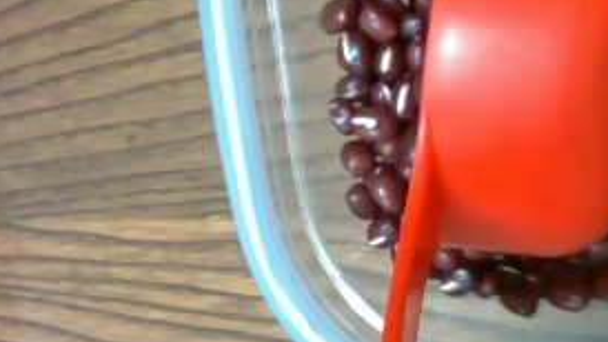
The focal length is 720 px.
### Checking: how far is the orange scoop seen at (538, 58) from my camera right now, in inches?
3.4

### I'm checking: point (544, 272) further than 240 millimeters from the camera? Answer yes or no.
No.

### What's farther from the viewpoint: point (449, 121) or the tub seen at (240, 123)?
tub seen at (240, 123)

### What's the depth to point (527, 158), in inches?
3.5

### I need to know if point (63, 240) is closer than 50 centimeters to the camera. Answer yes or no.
Yes.

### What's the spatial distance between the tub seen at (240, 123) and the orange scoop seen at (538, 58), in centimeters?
5.1

